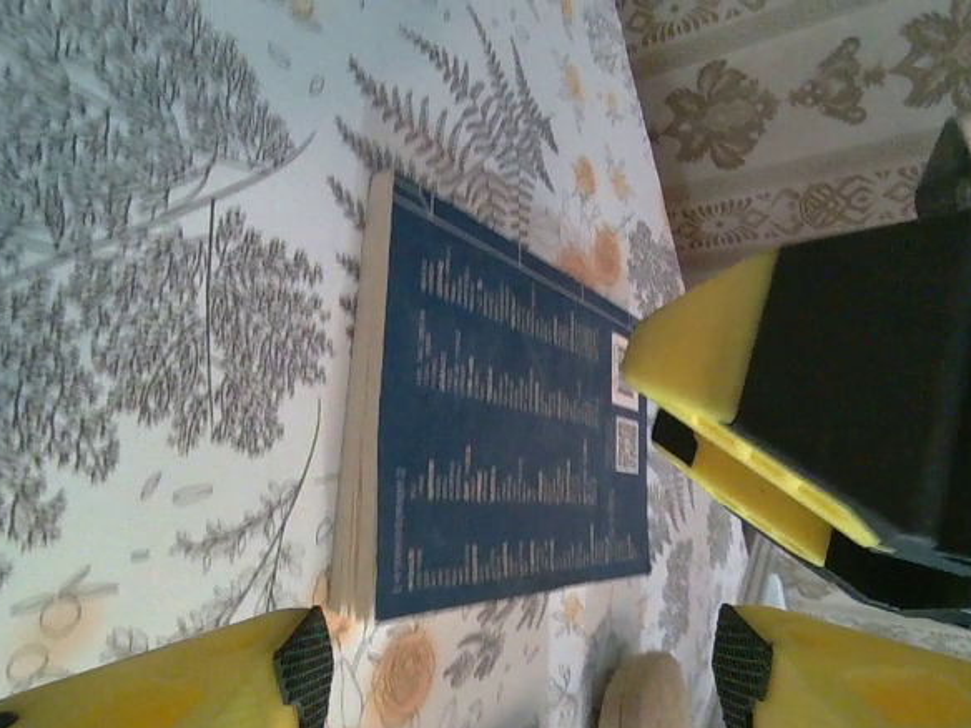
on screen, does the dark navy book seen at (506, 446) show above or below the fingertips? In the picture, the dark navy book seen at (506, 446) is above the fingertips.
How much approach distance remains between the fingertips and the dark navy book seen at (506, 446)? 12.5 cm or so.
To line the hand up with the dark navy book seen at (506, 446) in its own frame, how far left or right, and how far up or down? It's 0.4 cm left and 4.0 cm down in the gripper's frame.
